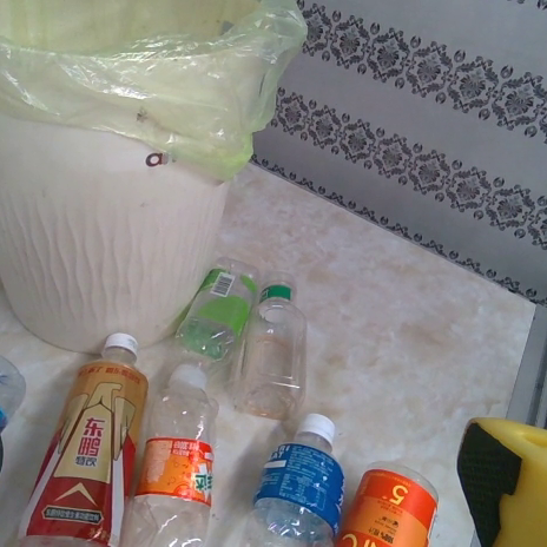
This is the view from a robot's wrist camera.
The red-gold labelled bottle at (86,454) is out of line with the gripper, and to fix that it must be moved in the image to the right.
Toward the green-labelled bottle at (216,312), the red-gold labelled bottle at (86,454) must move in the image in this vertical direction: up.
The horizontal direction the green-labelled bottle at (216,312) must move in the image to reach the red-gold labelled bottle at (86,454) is left.
